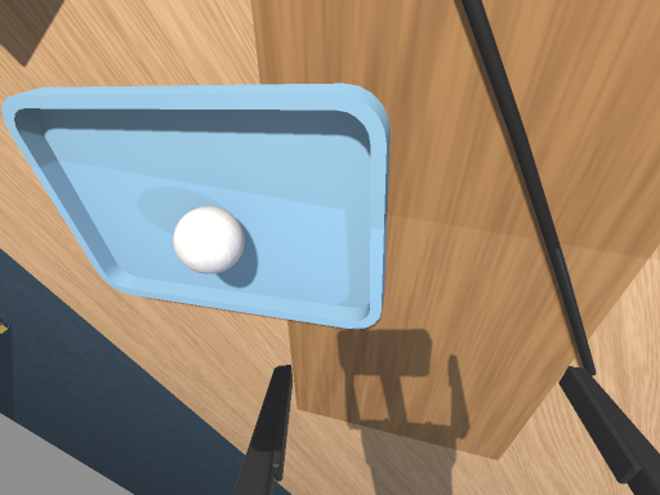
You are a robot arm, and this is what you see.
Q1. how far is the tray at (228, 166) away from the gripper tips
[A] 9.9 cm [B] 16.7 cm
A1. [B] 16.7 cm

Q2. Quick one: lateral offset from the jaws to the ball at (209, 240)?
[A] 9.6 cm left [B] 9.6 cm right
A2. [A] 9.6 cm left

Q3. Robot, is pixel (369, 41) under 30 cm from your finger tips?
[A] Yes [B] No
A3. [A] Yes

Q4. How far ahead, along the approach direction, is pixel (306, 93) from the gripper fingers?
[A] 35.4 cm [B] 11.2 cm [C] 19.9 cm [D] 62.9 cm
A4. [B] 11.2 cm

Q5. What's the lateral misalignment of pixel (306, 93) relative to the jaws?
[A] 3.8 cm left [B] 3.8 cm right
A5. [A] 3.8 cm left

Q6. Right or left: which way to slide the gripper toward pixel (567, 362)?
[A] left [B] right
A6. [B] right

